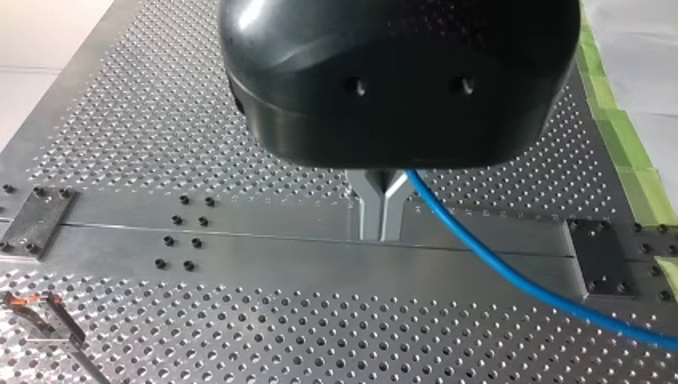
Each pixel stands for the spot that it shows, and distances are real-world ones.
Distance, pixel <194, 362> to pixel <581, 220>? 446 mm.
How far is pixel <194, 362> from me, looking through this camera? 450 mm.
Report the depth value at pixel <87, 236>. 541 mm.
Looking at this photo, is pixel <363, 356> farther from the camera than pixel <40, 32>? Nope.
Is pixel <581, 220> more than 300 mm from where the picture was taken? Yep.
